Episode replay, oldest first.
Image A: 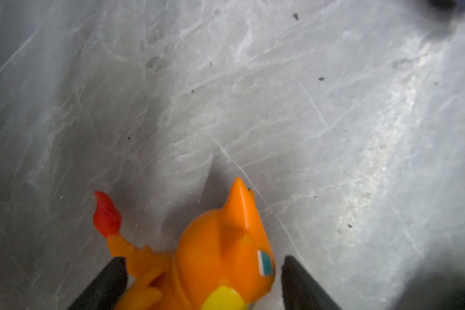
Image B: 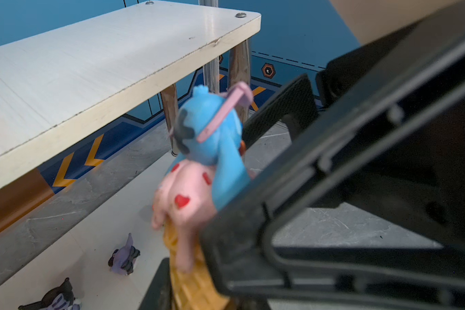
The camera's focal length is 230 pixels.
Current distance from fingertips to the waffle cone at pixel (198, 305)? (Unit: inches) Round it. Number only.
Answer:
1
